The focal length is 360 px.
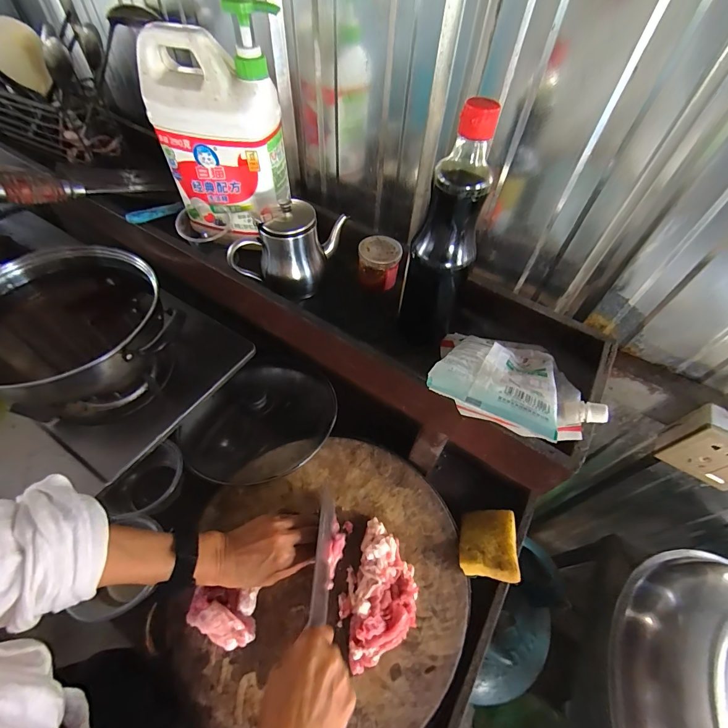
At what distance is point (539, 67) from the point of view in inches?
13.26

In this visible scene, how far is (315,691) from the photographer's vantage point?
295 mm

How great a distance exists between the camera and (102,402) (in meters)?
0.548

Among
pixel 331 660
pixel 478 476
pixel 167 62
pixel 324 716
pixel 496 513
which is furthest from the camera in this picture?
pixel 478 476

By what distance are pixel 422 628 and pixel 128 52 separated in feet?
3.407

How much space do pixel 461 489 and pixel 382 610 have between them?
0.220 m

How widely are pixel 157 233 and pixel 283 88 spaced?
0.860ft

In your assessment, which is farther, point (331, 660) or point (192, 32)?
point (192, 32)

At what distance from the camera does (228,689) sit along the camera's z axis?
391mm

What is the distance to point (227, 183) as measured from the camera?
44.4 cm

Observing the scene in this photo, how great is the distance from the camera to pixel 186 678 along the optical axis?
0.395m

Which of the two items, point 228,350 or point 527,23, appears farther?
point 228,350

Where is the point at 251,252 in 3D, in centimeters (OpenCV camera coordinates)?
(-16.7, -16.5, 52.6)

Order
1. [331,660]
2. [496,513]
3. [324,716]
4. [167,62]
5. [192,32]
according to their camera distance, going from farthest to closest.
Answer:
[496,513] → [167,62] → [192,32] → [331,660] → [324,716]

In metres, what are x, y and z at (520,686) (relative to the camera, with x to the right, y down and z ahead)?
(0.278, 0.574, 0.631)

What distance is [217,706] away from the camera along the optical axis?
15.02 inches

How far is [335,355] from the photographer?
418mm

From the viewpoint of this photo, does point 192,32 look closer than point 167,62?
Yes

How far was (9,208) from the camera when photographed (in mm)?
824

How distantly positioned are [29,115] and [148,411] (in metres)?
0.490

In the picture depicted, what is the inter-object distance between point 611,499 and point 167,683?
2.603 ft

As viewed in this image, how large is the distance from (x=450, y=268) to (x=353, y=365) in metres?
0.149

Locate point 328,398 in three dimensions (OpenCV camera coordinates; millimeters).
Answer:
(-69, 66, 688)
